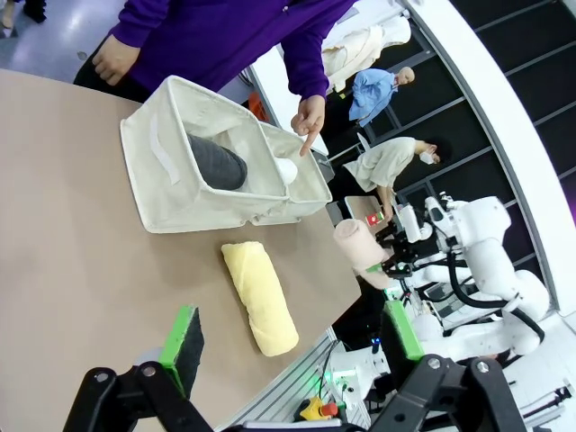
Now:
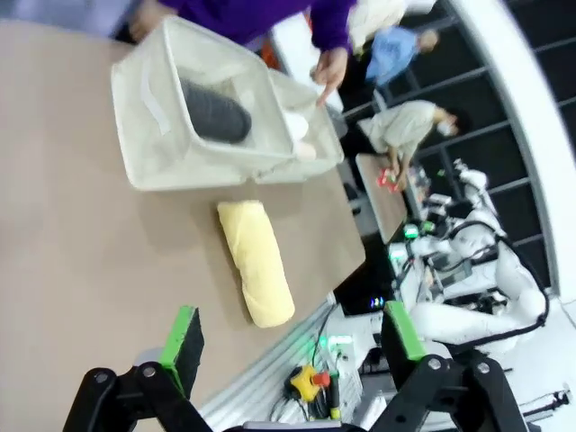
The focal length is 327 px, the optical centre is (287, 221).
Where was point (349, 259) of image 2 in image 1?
[345, 294]
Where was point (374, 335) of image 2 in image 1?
[376, 364]
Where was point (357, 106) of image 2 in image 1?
[342, 151]
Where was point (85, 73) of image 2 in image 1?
[96, 127]
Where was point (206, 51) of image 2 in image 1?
[204, 106]
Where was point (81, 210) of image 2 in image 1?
[102, 251]
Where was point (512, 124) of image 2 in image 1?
[495, 149]
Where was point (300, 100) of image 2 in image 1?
[288, 147]
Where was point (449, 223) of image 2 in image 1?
[441, 252]
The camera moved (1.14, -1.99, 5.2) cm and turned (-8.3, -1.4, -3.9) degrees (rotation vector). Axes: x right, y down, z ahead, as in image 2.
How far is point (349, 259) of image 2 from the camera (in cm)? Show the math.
Match in image 1: (345, 294)
Lens distortion: small
Without the rotation = (345, 294) rotated by (8.3, 1.4, 3.9) degrees = (348, 250)
Disparity in y = 250 - 259 = -9 px, too small to triangulate
Depth ≈ 101.6 cm
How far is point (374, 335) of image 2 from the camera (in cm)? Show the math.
Match in image 1: (376, 364)
Lens distortion: too large to triangulate
Depth ≈ 96.9 cm
